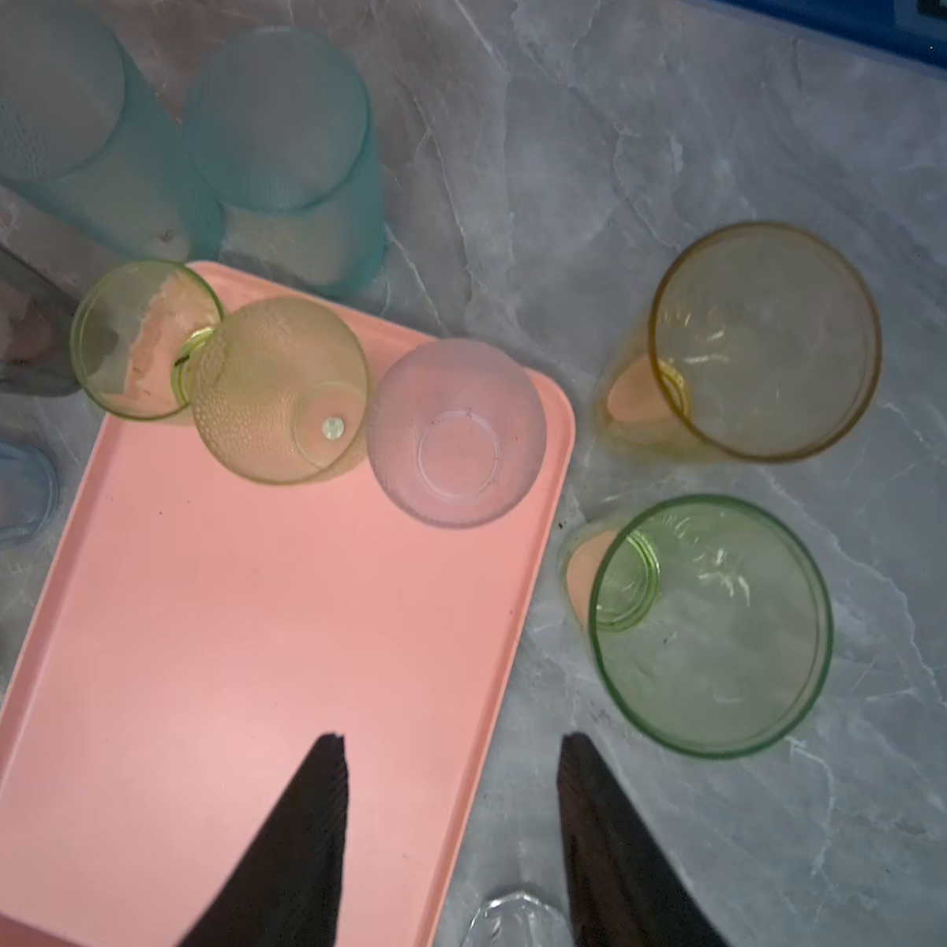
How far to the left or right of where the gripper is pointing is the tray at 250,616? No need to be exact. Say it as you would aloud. Five inches left.
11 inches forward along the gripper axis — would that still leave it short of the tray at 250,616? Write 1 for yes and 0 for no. 0
